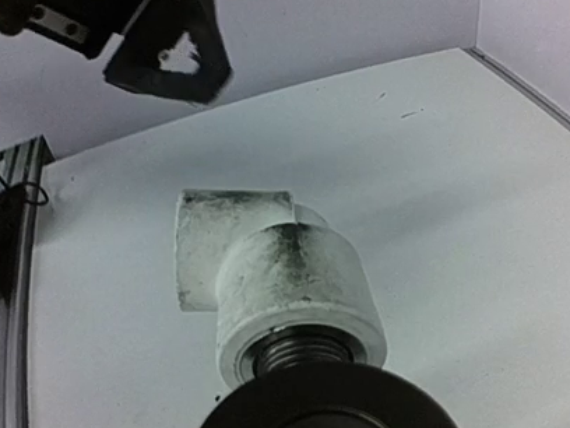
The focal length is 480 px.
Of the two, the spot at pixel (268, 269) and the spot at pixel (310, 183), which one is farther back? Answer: spot at pixel (310, 183)
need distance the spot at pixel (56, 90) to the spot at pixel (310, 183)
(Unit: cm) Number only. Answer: 39.7
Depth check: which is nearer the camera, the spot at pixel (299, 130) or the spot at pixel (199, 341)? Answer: spot at pixel (199, 341)
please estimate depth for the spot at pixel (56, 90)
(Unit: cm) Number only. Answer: 63.1
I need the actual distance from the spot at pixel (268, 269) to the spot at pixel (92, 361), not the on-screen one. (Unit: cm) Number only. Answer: 38.3
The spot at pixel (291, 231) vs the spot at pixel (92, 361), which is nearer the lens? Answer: spot at pixel (291, 231)
